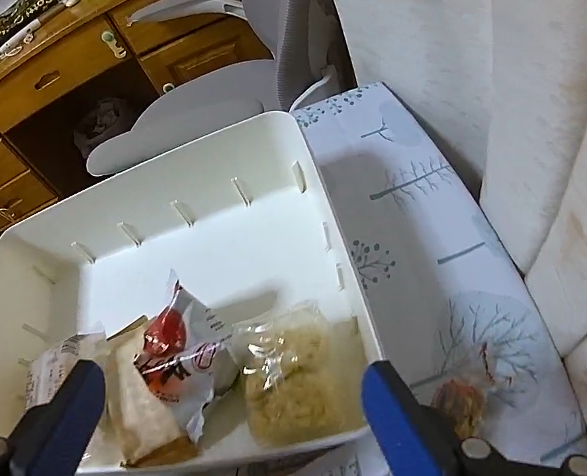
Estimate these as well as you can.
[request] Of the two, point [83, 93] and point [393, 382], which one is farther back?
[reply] Point [83, 93].
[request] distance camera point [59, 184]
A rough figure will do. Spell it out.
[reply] One hundred twenty-three centimetres.
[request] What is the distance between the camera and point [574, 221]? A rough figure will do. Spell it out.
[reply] Eighteen centimetres.
